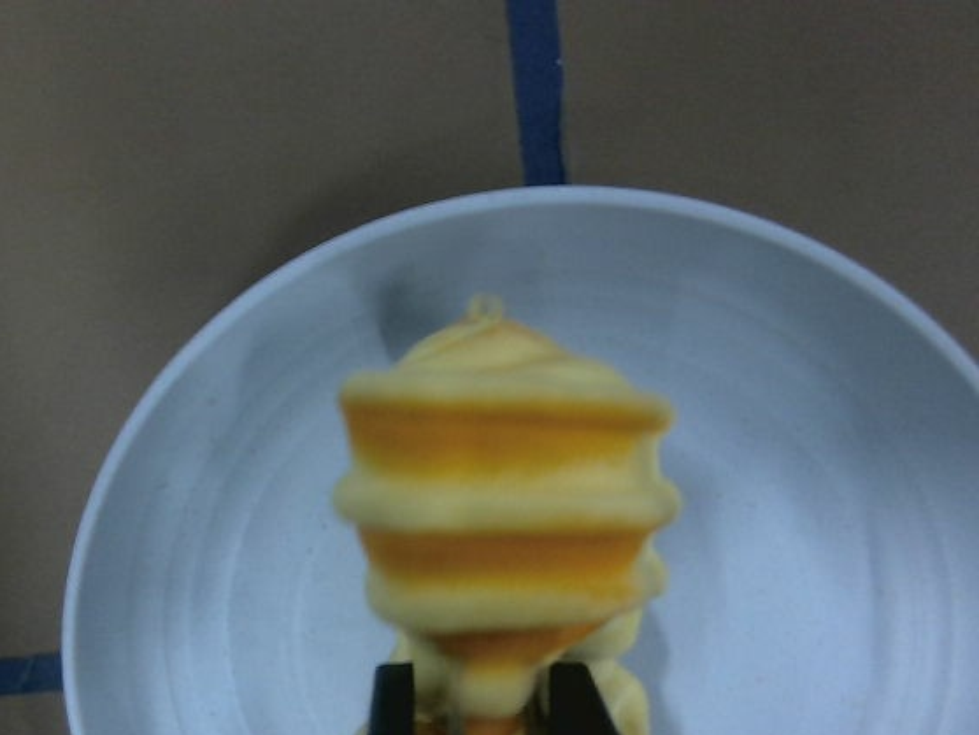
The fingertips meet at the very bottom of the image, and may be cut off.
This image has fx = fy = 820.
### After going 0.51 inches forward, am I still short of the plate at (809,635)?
yes

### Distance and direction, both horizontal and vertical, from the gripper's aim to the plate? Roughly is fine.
right by 3 inches / up by 0 inches

